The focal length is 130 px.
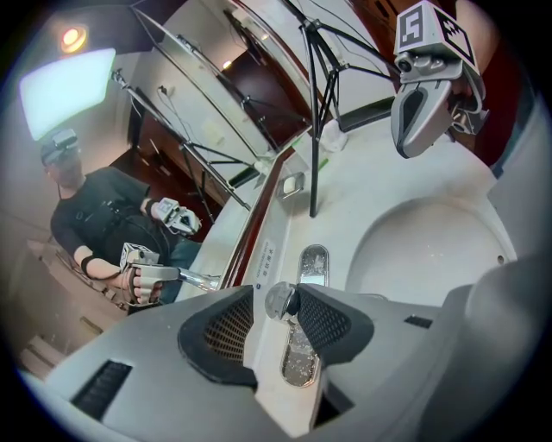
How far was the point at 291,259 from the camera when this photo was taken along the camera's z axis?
30.1 centimetres

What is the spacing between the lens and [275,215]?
0.339 meters

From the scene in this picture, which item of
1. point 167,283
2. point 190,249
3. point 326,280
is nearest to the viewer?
point 326,280

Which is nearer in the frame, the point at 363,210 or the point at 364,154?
the point at 363,210

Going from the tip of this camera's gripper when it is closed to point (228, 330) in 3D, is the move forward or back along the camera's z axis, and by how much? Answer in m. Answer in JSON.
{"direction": "back", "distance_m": 0.039}

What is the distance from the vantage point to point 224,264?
17.76 inches

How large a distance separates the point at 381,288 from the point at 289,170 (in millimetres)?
449

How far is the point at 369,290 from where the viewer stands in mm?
172

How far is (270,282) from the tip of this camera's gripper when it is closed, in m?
0.181

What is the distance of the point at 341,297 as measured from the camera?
7.7cm

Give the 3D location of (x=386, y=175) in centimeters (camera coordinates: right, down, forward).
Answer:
(30.5, -11.8, 27.6)

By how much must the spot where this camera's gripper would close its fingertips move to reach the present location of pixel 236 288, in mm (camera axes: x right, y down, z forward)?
(-39, 5, -12)

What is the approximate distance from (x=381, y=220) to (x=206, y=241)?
0.779 meters

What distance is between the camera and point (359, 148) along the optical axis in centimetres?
42.2

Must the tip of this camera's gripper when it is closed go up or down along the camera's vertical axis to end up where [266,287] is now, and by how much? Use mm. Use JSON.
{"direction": "down", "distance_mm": 91}

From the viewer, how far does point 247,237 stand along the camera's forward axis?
247mm

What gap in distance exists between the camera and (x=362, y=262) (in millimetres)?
208

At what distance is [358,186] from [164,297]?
2.927 feet

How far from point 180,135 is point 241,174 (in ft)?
1.512

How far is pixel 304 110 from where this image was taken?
0.548 m

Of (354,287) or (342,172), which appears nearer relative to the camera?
(354,287)

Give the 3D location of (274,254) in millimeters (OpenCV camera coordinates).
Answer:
(2, 84, 303)

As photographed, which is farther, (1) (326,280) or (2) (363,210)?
(2) (363,210)

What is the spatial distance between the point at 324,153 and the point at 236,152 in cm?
52.0

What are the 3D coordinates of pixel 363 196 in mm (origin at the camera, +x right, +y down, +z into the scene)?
(227, -58, 288)

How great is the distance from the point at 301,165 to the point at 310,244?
317 mm

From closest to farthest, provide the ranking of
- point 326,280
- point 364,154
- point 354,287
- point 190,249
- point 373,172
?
1. point 354,287
2. point 326,280
3. point 373,172
4. point 364,154
5. point 190,249
